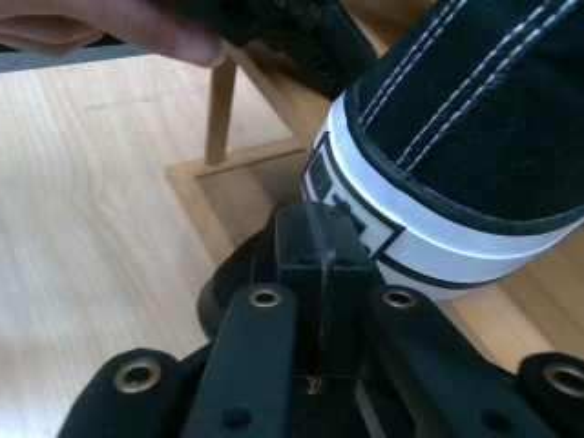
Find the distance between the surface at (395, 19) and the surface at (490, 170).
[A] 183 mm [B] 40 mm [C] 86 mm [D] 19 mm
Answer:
A
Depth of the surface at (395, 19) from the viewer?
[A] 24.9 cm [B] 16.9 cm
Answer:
A
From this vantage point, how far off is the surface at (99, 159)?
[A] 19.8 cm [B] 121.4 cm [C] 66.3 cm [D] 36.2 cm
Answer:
D
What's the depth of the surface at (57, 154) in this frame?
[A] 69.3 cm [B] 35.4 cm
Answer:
B
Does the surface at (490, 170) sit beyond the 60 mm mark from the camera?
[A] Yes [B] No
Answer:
A
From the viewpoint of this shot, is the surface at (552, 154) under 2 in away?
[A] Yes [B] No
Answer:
B
